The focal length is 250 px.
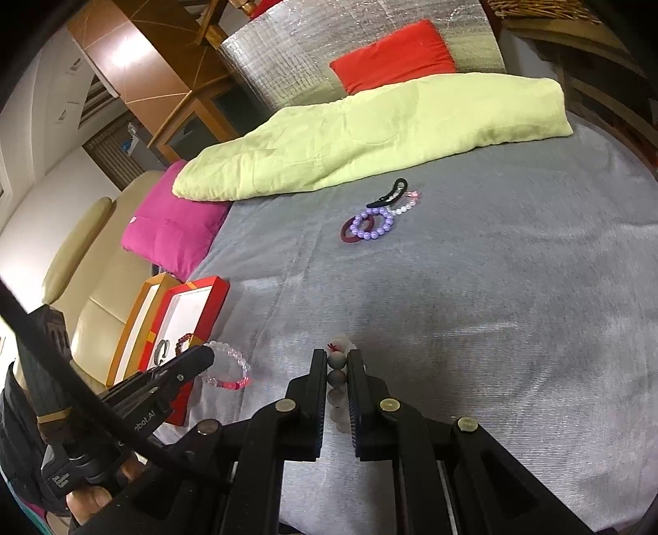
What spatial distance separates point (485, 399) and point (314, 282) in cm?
24.0

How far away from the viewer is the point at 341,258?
1.060 feet

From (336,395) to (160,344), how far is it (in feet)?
1.729

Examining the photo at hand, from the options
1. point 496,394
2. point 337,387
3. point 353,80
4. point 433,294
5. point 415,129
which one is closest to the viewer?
point 337,387

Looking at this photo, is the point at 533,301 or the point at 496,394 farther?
the point at 533,301

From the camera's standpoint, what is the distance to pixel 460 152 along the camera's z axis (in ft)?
1.072

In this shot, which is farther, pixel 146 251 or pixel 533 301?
pixel 146 251

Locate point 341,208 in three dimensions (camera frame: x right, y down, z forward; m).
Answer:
(0.013, -0.131, 0.392)

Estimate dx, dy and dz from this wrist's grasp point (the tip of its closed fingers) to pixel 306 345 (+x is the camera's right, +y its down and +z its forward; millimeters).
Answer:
(-30, 23, 142)

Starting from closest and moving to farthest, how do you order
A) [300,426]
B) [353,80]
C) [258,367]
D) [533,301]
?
[300,426]
[533,301]
[258,367]
[353,80]

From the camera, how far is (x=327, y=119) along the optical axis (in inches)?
17.17

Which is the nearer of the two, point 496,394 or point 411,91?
point 496,394

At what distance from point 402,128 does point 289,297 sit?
0.343m

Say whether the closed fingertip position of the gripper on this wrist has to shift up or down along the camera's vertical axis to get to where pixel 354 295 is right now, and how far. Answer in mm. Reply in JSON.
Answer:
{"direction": "up", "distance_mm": 31}

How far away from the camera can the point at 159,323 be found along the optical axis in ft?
1.684

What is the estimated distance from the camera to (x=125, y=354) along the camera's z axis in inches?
20.32

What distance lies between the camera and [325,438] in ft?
0.664

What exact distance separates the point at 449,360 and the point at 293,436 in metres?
0.162

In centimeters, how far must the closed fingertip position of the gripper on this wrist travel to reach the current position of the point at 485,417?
12.8

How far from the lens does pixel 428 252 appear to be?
26.0cm

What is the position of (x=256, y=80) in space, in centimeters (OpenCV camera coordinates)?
(-31.9, -87.3, 75.0)

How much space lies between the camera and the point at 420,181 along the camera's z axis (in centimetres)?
33.6

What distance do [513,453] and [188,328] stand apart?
512 mm

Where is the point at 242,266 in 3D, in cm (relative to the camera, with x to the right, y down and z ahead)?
(-16.9, -4.4, 44.7)

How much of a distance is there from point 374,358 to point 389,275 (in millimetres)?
92

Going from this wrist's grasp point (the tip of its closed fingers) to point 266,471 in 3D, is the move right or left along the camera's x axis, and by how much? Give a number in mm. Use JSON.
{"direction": "left", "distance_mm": 17}

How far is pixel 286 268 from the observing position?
0.375 meters
